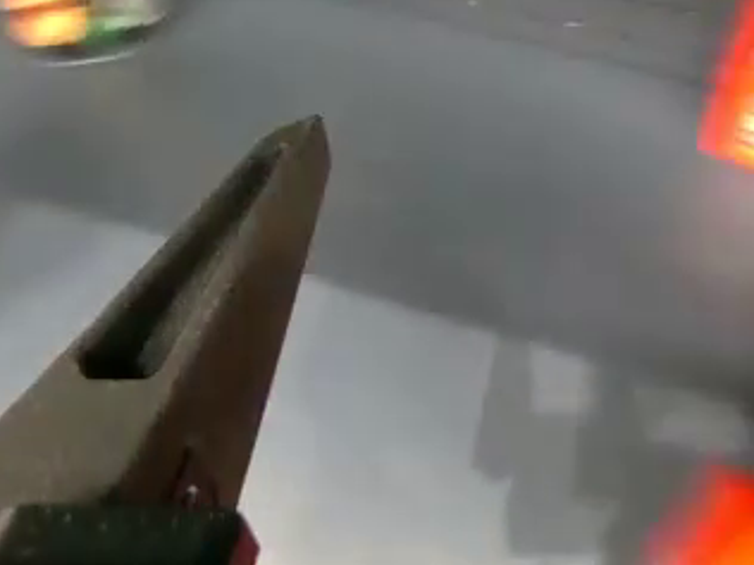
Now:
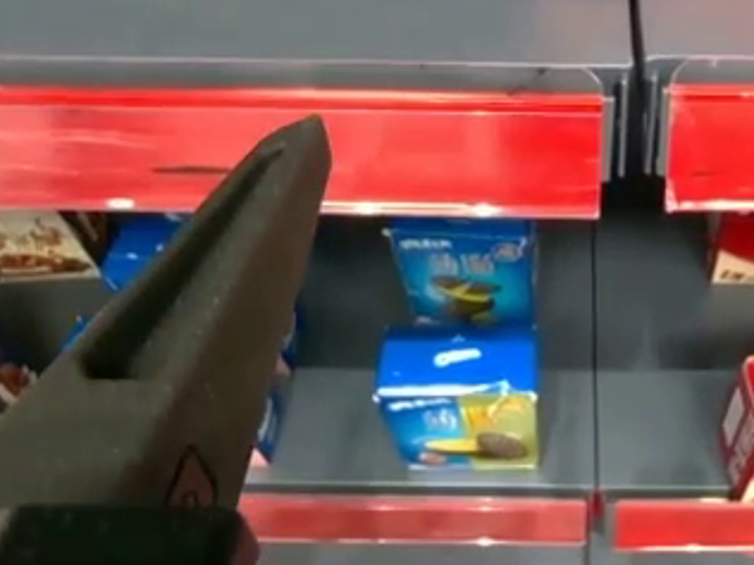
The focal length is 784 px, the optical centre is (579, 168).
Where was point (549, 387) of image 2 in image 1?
out of view
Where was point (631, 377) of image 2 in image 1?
out of view
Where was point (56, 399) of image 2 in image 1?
on the gripper
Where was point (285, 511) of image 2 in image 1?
out of view
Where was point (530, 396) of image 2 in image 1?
out of view
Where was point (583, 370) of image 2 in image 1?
out of view
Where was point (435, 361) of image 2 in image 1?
out of view
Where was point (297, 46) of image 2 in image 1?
out of view
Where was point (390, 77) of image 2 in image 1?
out of view
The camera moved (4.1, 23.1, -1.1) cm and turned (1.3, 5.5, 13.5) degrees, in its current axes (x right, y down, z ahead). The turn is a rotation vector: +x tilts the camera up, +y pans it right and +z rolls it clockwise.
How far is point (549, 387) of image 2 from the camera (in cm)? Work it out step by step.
Match in image 1: out of view, so can't triangulate
Estimated depth ≈ 59.9 cm
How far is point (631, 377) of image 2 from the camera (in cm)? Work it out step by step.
Match in image 1: out of view, so can't triangulate
Estimated depth ≈ 60.2 cm
